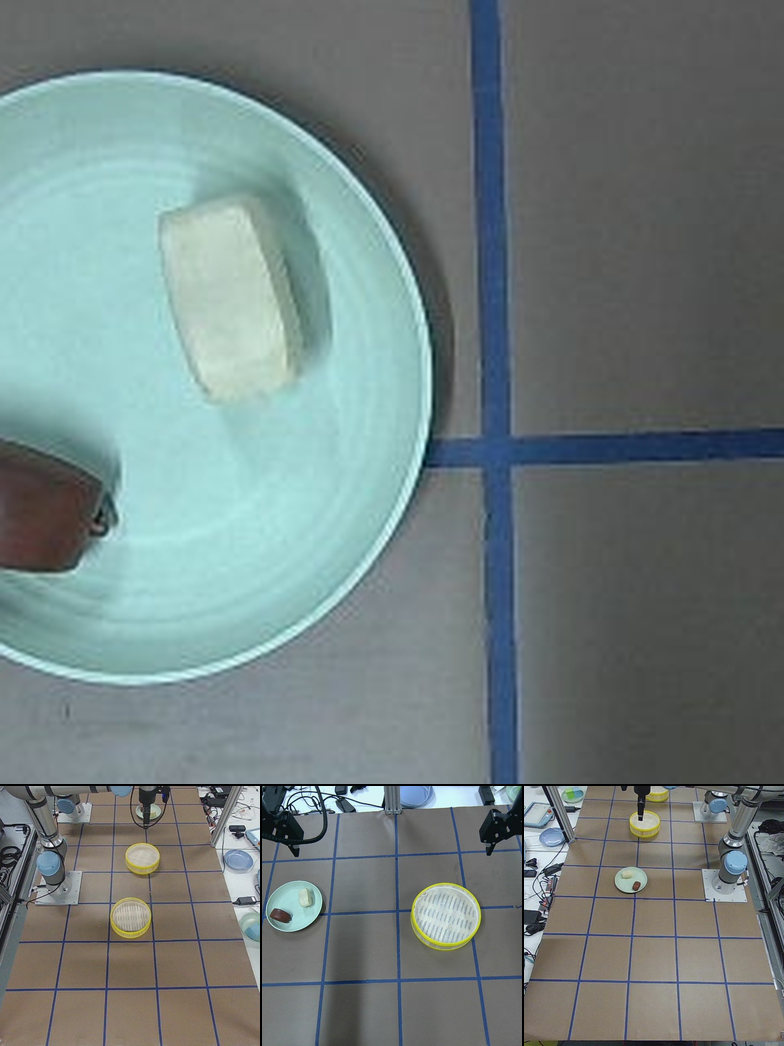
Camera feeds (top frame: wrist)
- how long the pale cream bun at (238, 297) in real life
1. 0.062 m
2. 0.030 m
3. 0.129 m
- 1. 0.062 m
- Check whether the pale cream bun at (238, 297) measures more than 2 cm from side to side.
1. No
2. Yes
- 2. Yes
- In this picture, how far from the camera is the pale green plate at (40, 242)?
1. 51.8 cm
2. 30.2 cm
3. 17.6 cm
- 1. 51.8 cm
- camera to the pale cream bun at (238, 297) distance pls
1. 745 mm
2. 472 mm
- 2. 472 mm
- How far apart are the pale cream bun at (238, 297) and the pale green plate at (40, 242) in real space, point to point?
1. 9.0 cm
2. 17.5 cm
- 1. 9.0 cm
